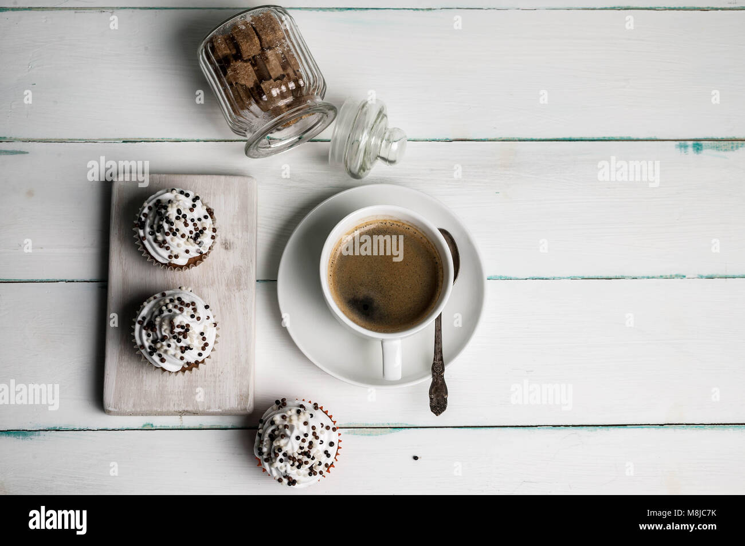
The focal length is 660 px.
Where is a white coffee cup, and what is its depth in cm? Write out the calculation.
Position in the image: (444, 292)
Edges: (381, 205), (395, 380)
Apparent size = sqrt((395 - 381)**2 + (380 - 205)**2) = 176 px
Actual size ~ 12.2 cm
Distance from the camera = focal length * actual size / apparent size = 660 * 12.2 / 176 = 45.7 cm
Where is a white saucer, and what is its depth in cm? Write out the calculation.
Position in the image: (342, 340)
Edges: (277, 288), (483, 300)
Apparent size = sqrt((483 - 277)**2 + (300 - 288)**2) = 206 px
Actual size ~ 15.2 cm
Distance from the camera = focal length * actual size / apparent size = 660 * 15.2 / 206 = 48.7 cm
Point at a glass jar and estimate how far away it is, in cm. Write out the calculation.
Position in the image: (266, 80)
Edges: (233, 16), (295, 144)
Apparent size = sqrt((295 - 233)**2 + (144 - 16)**2) = 142 px
Actual size ~ 10.0 cm
Distance from the camera = focal length * actual size / apparent size = 660 * 10.0 / 142 = 46.5 cm
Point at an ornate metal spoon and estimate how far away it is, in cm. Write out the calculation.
Position in the image: (438, 361)
Edges: (435, 414), (451, 235)
Apparent size = sqrt((451 - 435)**2 + (414 - 235)**2) = 180 px
Actual size ~ 13.2 cm
Distance from the camera = focal length * actual size / apparent size = 660 * 13.2 / 180 = 48.4 cm
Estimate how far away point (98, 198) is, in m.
0.506
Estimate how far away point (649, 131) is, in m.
0.520
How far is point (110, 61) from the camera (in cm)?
51.1
